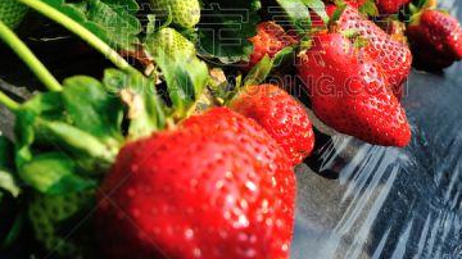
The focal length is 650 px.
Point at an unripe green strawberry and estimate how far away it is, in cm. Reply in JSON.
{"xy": [63, 222], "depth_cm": 15.0}
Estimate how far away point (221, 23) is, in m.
0.237
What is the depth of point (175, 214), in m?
0.140
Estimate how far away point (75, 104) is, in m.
0.154
